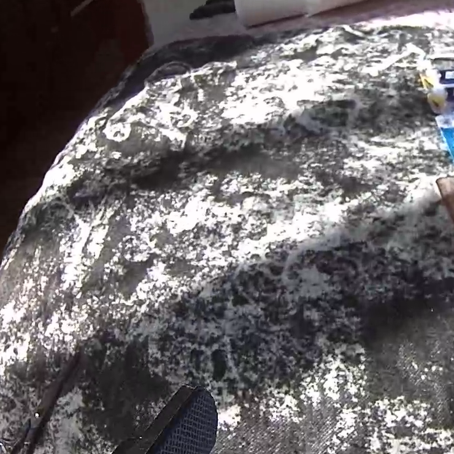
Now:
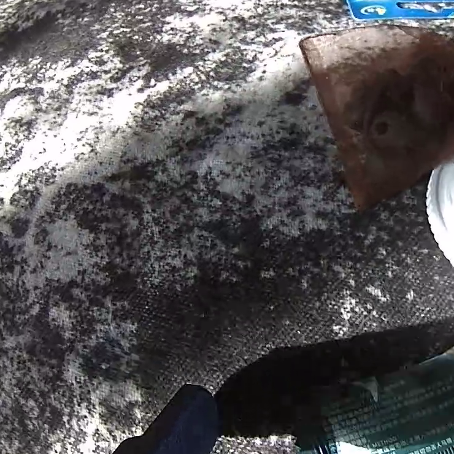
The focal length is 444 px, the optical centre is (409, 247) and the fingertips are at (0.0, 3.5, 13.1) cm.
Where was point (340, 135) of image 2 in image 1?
out of view
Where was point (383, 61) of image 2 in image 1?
out of view
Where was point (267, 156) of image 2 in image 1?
[422, 241]
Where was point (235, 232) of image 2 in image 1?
[410, 277]
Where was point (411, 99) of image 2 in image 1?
out of view
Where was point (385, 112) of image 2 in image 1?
out of view
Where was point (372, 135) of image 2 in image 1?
out of view
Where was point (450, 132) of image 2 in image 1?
out of view
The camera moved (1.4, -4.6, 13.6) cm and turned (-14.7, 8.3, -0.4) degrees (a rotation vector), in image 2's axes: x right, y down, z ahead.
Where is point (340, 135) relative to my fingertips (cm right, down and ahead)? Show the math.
In image 1: out of view, so can't triangulate
Depth by eye ≈ 13.6 cm
Right of the camera = (x − centre x) × depth ÷ focal length = (340 − 409) × 13.6 ÷ 444 = -2.1 cm
Down from the camera = (y − centre y) × depth ÷ focal length = (135 − 247) × 13.6 ÷ 444 = -3.4 cm
From the fingertips = (right, down, depth) − fingertips = (-2.1, -3.4, 13.6) − (0.0, 3.5, 13.1) = (-2.1, -6.9, 0.5) cm
If I closed now, would that point be between the fingertips? no
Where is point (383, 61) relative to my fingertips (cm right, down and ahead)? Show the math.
In image 1: out of view, so can't triangulate
Depth by eye ≈ 13.9 cm
Right of the camera ≈ -0.9 cm
Down from the camera ≈ -6.2 cm
From the fingertips = (right, down, depth) − fingertips = (-0.9, -6.2, 13.9) − (0.0, 3.5, 13.1) = (-0.9, -9.7, 0.8) cm
If I closed now, would that point be between the fingertips? no
